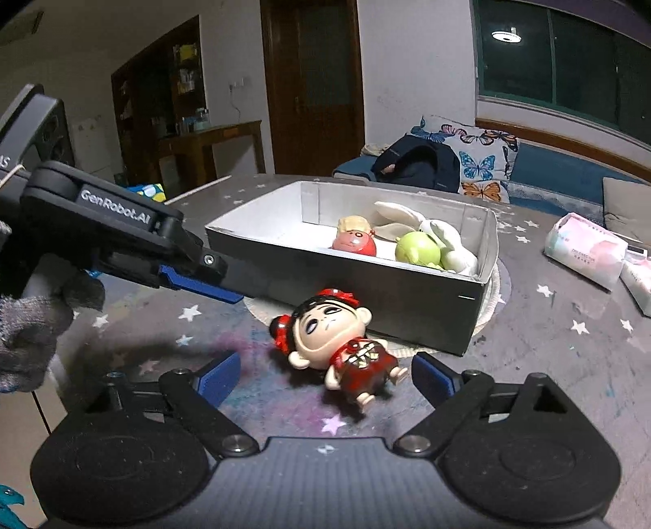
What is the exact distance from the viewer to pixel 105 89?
9.418ft

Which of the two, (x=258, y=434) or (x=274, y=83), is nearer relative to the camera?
(x=258, y=434)

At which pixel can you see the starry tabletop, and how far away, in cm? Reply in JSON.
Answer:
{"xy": [570, 366], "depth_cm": 19.7}

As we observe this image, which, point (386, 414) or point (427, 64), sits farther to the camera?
point (427, 64)

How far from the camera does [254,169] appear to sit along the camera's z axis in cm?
270.5

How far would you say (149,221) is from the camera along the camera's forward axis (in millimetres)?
113

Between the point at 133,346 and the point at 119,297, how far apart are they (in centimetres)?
11.8

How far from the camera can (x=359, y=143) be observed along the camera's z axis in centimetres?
207.4

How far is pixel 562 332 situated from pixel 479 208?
17.9 centimetres

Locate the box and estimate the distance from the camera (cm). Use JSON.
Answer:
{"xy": [366, 293], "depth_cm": 24.3}

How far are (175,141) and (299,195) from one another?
2147mm

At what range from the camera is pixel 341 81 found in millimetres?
2063

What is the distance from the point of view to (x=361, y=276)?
0.24 metres

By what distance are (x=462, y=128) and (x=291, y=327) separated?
178.3cm

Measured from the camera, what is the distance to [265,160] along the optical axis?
2583 millimetres

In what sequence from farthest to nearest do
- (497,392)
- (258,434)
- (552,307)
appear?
1. (552,307)
2. (258,434)
3. (497,392)

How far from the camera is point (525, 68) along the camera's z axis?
5.239ft

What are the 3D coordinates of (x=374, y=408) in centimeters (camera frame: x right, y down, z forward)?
(3.4, 8.9, 19.8)

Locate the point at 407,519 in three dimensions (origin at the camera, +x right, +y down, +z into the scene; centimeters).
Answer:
(1.3, 3.8, 3.6)
